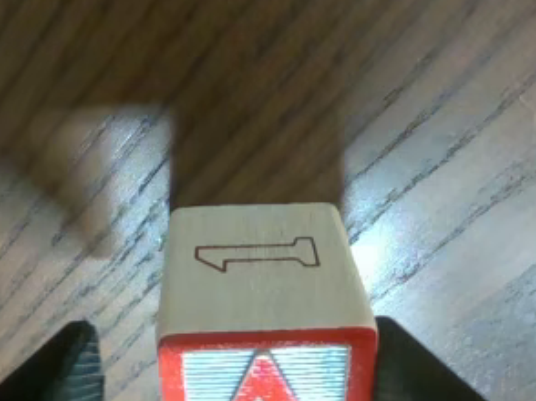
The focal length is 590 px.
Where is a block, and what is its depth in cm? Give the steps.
Location: (267, 334)
Edge pixels: (157, 341), (376, 335)
Size in pixels = sqrt((376 - 157)^2 + (341 - 335)^2) = 219 px
Real size: about 2.9 cm
Depth = focal length * real size / size in pixels = 590 * 2.9 / 219 = 7.8 cm
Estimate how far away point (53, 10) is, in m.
0.09
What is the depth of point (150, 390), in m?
0.12
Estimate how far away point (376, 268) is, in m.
0.11
